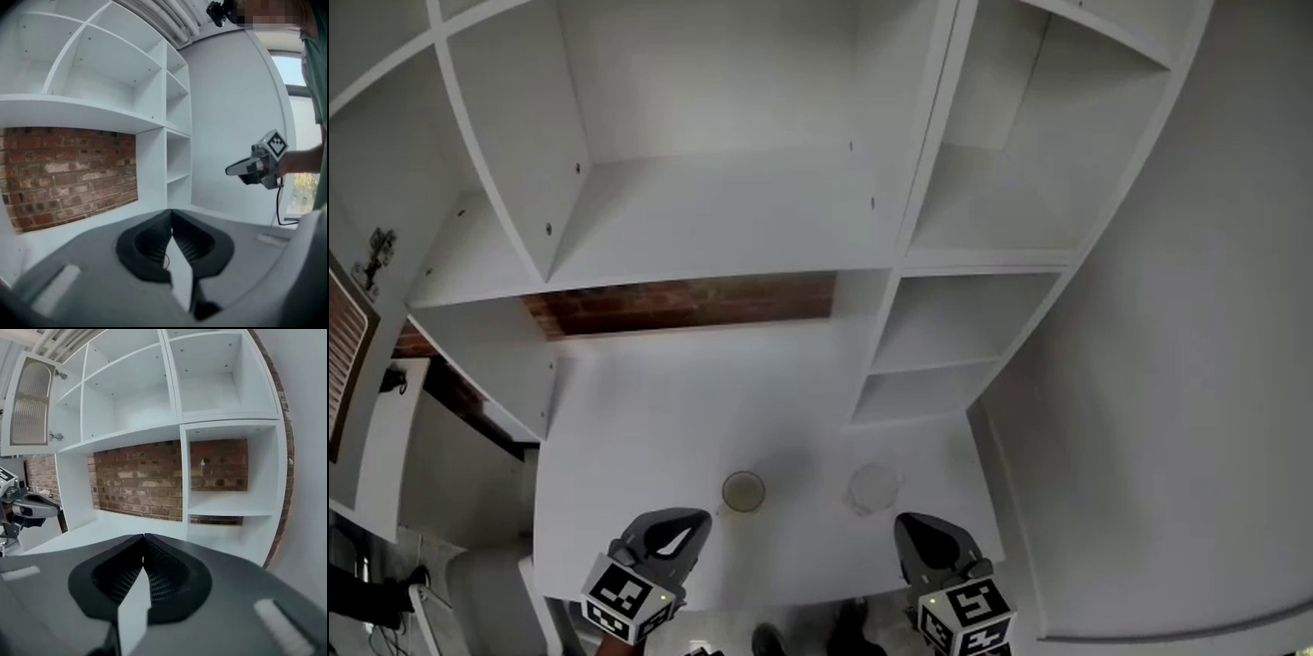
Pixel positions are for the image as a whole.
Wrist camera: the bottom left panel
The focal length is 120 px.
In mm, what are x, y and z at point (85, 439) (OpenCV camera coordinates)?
(-337, -225, 407)

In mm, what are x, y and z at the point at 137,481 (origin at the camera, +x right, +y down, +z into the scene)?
(-165, -67, 721)

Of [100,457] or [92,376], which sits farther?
[100,457]

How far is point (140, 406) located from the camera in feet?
1.70

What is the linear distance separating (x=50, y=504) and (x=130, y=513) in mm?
606

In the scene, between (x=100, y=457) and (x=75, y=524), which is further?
(x=100, y=457)

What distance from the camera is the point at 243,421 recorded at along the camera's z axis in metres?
0.24

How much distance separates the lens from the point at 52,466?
98.0cm

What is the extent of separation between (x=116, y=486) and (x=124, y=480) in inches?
3.34

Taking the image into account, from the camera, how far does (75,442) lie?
581 millimetres

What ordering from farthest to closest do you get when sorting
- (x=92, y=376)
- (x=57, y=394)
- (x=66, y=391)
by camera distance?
(x=66, y=391) → (x=57, y=394) → (x=92, y=376)

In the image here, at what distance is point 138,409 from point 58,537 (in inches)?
35.53

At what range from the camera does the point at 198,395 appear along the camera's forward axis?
43.8 cm

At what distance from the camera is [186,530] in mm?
372

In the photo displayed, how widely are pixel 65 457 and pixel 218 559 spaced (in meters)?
0.82

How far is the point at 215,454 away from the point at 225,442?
78mm

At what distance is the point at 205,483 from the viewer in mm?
616

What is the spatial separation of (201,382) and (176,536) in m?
0.79

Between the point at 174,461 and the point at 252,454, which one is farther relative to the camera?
the point at 174,461

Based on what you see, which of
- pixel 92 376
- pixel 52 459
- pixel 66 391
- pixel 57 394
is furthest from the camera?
pixel 52 459

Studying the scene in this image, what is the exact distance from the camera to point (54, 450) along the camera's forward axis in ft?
1.51

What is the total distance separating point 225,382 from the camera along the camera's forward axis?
0.38 m

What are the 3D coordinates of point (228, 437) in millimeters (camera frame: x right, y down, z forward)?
(276, -217, 431)
